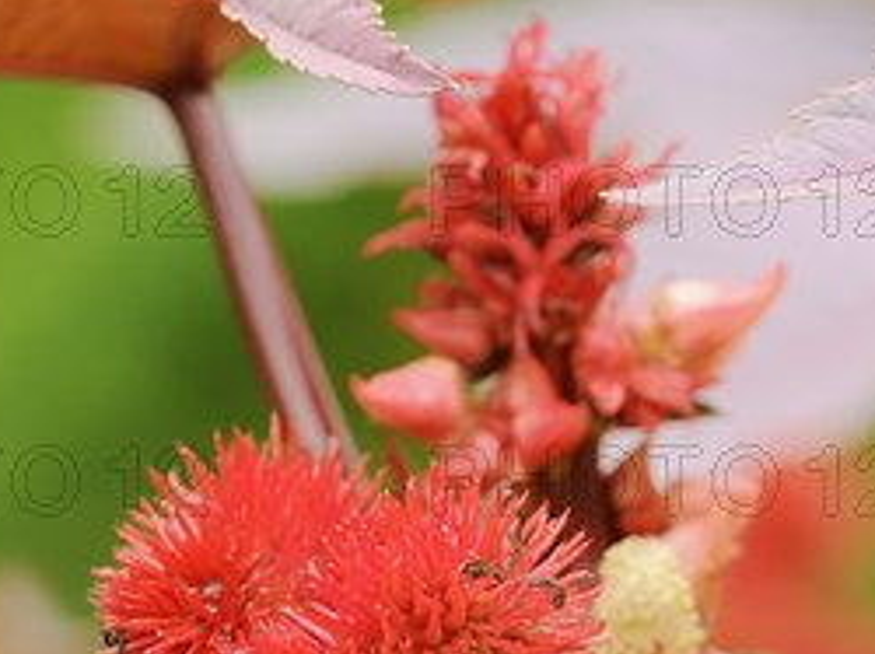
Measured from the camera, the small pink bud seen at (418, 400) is 0.443 metres away.
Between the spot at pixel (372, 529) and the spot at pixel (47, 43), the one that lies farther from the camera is the spot at pixel (47, 43).
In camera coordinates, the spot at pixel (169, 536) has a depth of 0.391 metres.
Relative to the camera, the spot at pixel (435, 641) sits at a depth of 0.379 metres.
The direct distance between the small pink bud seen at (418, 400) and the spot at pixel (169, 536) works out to 0.059 metres.
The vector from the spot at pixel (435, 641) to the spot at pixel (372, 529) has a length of 0.011 metres.
